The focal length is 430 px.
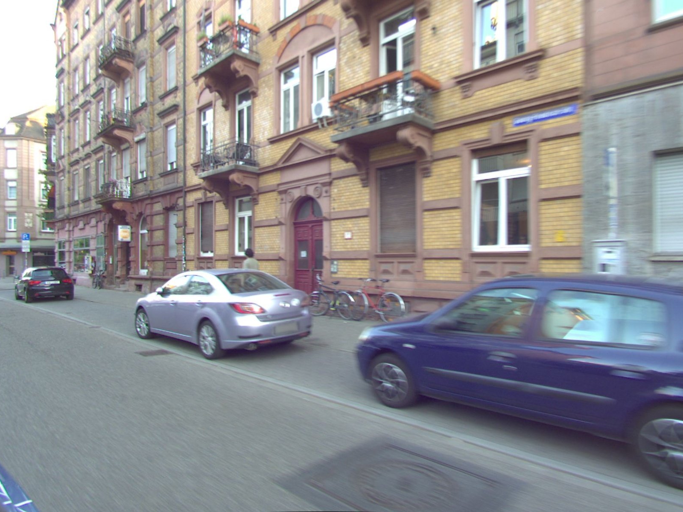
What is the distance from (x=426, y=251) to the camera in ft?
31.6

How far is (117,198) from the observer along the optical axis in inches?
806

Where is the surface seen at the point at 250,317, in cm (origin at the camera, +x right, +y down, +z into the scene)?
(-141, 93, 653)

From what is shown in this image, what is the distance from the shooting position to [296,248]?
517 inches

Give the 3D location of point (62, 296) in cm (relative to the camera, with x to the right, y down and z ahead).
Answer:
(-1145, 163, 1710)

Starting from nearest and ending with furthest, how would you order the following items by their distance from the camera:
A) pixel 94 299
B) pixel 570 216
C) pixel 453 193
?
1. pixel 570 216
2. pixel 453 193
3. pixel 94 299

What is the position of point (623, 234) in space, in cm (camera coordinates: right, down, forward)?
(460, -34, 712)

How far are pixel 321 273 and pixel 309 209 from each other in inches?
86.9

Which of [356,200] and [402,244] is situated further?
[356,200]

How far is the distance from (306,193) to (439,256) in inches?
184

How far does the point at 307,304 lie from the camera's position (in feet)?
24.3

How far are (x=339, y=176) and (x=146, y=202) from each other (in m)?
12.2

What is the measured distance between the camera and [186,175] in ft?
56.9

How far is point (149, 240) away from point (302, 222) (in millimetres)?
9797

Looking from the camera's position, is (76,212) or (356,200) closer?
(356,200)

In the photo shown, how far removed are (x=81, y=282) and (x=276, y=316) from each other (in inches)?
982

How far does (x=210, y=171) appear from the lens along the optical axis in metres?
14.8

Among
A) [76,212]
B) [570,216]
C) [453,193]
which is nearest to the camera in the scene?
[570,216]

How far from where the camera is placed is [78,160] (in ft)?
90.0

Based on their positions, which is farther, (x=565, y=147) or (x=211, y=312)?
(x=565, y=147)

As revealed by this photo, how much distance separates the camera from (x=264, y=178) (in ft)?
45.2

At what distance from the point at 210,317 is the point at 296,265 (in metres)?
6.39

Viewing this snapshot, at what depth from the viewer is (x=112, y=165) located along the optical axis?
921 inches
